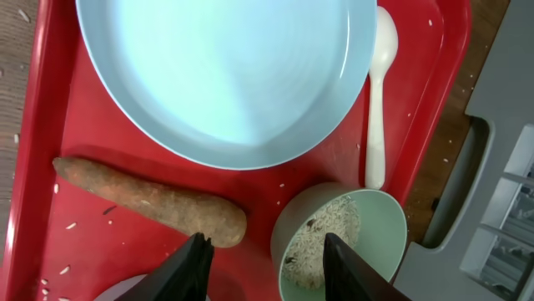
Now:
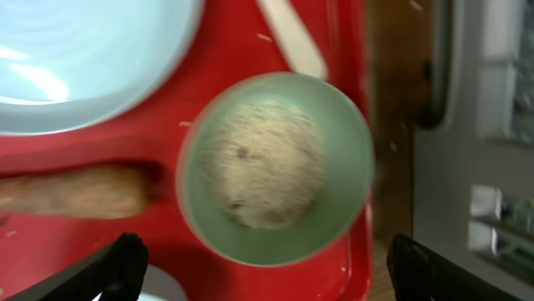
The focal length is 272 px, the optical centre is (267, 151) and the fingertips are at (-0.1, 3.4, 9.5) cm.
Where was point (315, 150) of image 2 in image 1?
[352, 235]
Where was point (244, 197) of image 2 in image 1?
[297, 257]
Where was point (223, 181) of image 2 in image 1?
[290, 239]
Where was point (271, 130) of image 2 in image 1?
[336, 213]
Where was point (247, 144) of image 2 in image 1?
[317, 217]
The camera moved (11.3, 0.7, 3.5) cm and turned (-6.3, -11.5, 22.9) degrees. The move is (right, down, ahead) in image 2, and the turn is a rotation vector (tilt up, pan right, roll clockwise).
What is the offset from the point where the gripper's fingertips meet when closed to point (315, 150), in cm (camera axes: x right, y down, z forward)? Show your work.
Match in image 1: (352, 235)
Lens distortion: small
With the camera's turn undone = (352, 235) rotated by (6.3, 11.5, -22.9) degrees = (436, 157)
Parallax in x = 436 - 315 = 121 px
Pixels from centre = 436 - 267 = 169 px
Depth = (focal length × move right - pixels from centre × move ahead) / parallax = (272 × 11.3 - 169 × 3.5) / 121 = (3073.6 - 591.5) / 121 = 2482.1 / 121 = 20.5 cm
Right of the camera = (x - centre x) × depth / focal length = (315 - 267) × 20.5 / 272 = 3.6 cm
Down from the camera = (y - centre y) × depth / focal length = (150 - 151) × 20.5 / 272 = -0.1 cm
Offset = (right, down, depth) - fingertips = (3.6, -0.1, 20.5) - (-0.1, 3.4, 9.5) = (3.7, -3.5, 11.0) cm
Would the fingertips close on that exact spot? no
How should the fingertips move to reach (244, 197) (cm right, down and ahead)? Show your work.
Match in image 1: (297, 257)
Lens distortion: small
With the camera's turn undone = (297, 257) rotated by (6.3, 11.5, -22.9) degrees = (386, 198)
Parallax in x = 386 - 244 = 142 px
Pixels from centre = 386 - 267 = 119 px
Depth = (focal length × move right - pixels from centre × move ahead) / parallax = (272 × 11.3 - 119 × 3.5) / 142 = (3073.6 - 416.5) / 142 = 2657.1 / 142 = 18.7 cm
Right of the camera = (x - centre x) × depth / focal length = (244 - 267) × 18.7 / 272 = -1.6 cm
Down from the camera = (y - centre y) × depth / focal length = (197 - 151) × 18.7 / 272 = 3.2 cm
Offset = (right, down, depth) - fingertips = (-1.6, 3.2, 18.7) - (-0.1, 3.4, 9.5) = (-1.5, -0.2, 9.2) cm
Would the fingertips close on that exact spot? no
